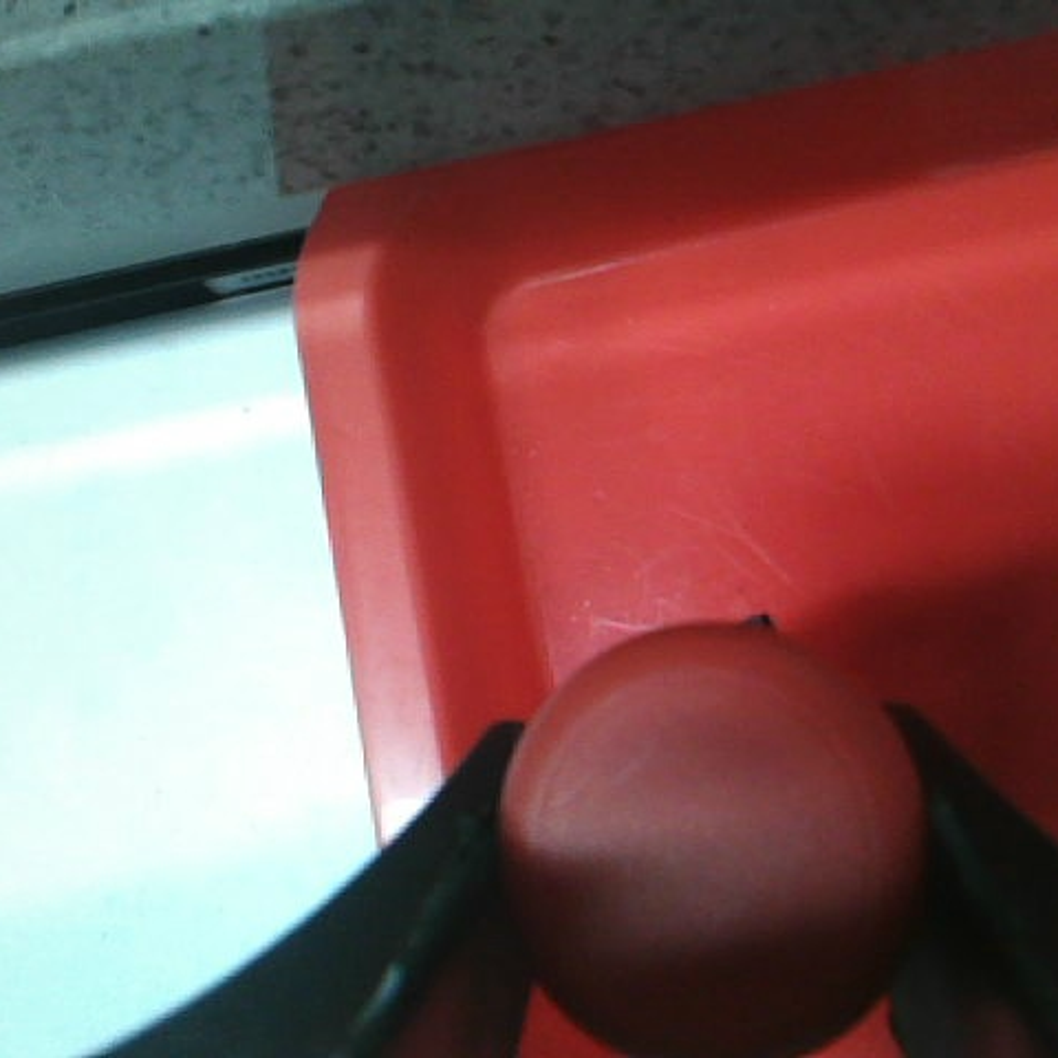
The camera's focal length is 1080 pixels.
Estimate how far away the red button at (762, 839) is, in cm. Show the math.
Physical size ≈ 3.4 cm
Endpoints: (505, 839), (924, 839)
Apparent size = 924 - 505 = 419 px
Depth = focal length × physical size / apparent size = 1080 × 3.4 / 419 = 8.8 cm
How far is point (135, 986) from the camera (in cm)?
19.0
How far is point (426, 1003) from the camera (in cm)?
7.3
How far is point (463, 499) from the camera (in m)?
0.186
